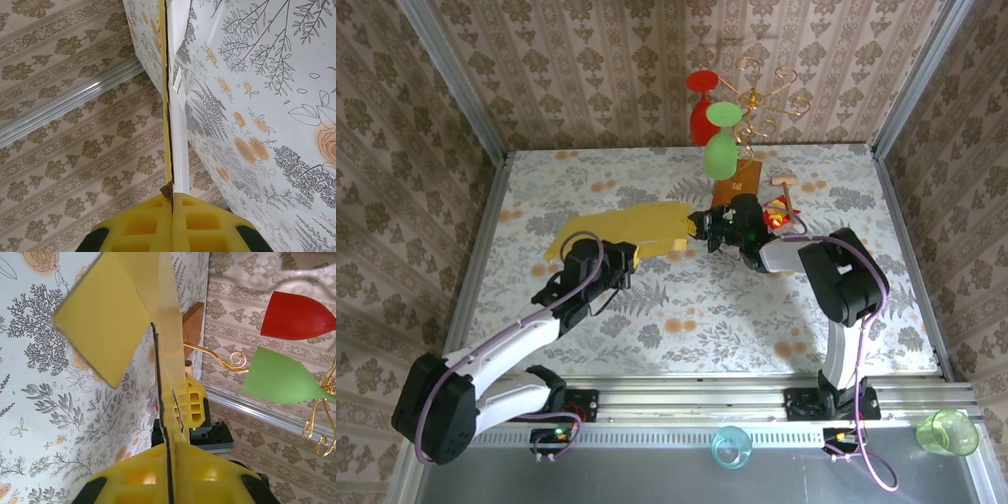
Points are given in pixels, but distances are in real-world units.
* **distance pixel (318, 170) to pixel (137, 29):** 43 centimetres
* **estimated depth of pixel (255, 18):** 13 centimetres
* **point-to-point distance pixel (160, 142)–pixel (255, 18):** 59 centimetres
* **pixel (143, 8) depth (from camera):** 34 centimetres
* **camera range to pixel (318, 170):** 16 centimetres
